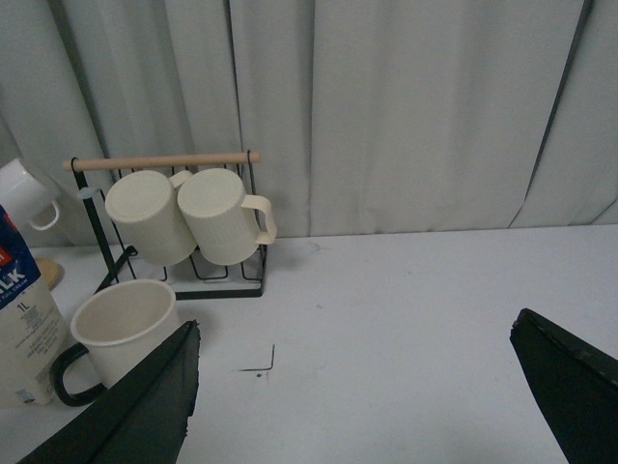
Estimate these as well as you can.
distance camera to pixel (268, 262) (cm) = 59.2
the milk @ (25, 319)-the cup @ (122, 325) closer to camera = milk
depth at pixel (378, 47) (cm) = 46.5
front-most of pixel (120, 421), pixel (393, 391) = pixel (120, 421)
